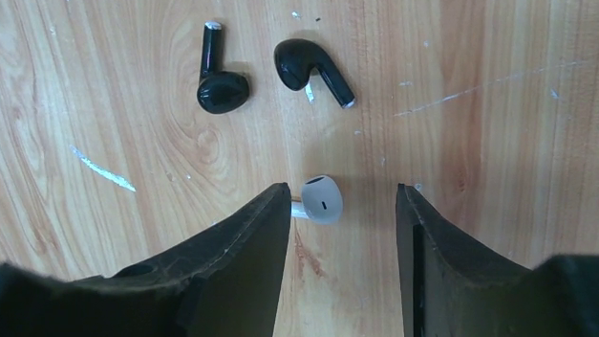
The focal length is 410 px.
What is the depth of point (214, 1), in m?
0.14
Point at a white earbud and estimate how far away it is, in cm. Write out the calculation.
Position in the image: (320, 206)
Opposite edges: (301, 199), (342, 199)
Apparent span = 342 - 301 = 41 px
Real span: about 1.6 cm
Depth = focal length * real span / apparent span = 410 * 1.6 / 41 = 16.0 cm
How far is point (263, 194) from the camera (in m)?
0.13
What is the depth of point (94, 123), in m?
0.17
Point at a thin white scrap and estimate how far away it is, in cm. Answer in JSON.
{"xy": [117, 179], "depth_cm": 18.4}
